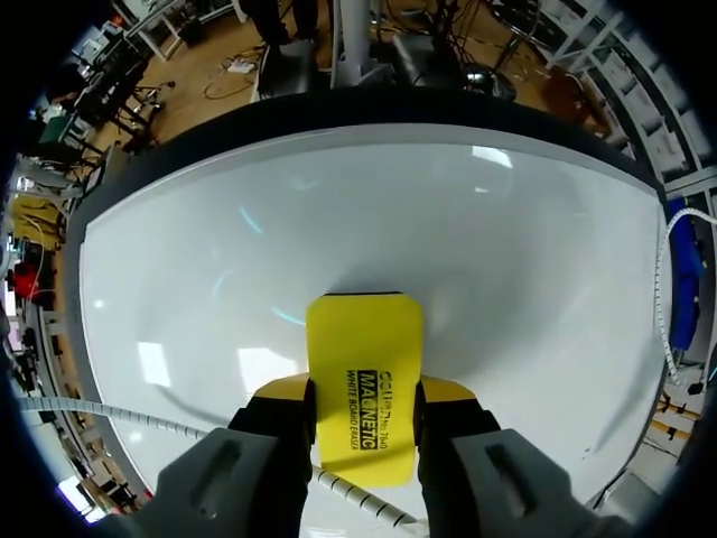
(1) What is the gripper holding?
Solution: The gripper is holding a yellow magnetic whiteboard eraser.
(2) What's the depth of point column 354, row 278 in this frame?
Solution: 12.1 centimeters
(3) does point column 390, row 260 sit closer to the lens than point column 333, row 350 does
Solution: no
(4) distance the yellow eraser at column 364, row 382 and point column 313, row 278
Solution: 5.9 centimeters
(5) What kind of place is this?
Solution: A cluttered workshop or lab
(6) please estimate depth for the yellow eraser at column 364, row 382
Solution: 8.8 centimeters
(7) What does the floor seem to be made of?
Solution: The floor seems to be made of wood or a wood-look material.
